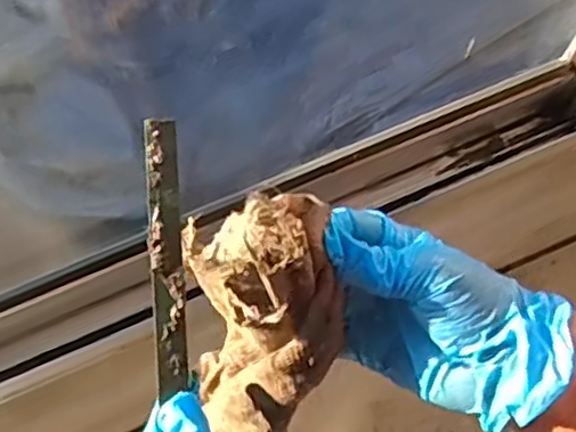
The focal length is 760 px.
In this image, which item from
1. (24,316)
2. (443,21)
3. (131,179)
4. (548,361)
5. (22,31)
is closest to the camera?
(548,361)

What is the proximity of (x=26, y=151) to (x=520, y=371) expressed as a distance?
1.269 meters

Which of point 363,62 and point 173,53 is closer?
point 363,62

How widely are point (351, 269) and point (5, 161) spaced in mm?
1239

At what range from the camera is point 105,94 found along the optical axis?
138.8 cm

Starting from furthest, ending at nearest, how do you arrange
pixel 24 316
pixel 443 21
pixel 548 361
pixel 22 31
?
pixel 22 31 > pixel 443 21 > pixel 24 316 > pixel 548 361

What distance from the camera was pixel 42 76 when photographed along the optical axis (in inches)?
57.85

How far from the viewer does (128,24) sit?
140.5cm

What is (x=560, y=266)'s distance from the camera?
1.272 metres

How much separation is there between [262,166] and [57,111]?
1.467 feet

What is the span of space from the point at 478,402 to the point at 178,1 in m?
1.140

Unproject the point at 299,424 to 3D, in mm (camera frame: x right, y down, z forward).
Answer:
(17, 317, 1183)

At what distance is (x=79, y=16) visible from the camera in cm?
145.9

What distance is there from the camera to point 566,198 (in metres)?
1.138

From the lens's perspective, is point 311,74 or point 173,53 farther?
point 173,53

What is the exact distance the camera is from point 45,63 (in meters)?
1.473

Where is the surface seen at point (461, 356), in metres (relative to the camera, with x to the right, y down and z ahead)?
(0.082, 0.066, 0.368)

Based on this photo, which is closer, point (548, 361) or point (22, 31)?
point (548, 361)

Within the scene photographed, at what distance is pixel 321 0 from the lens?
4.054 feet

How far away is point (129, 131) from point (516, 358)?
1.087 metres

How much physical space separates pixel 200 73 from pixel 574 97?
2.471 ft

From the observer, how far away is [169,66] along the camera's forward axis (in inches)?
52.76

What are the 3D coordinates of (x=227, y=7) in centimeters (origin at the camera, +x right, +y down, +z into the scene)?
(-10.5, -36.1, 130.3)
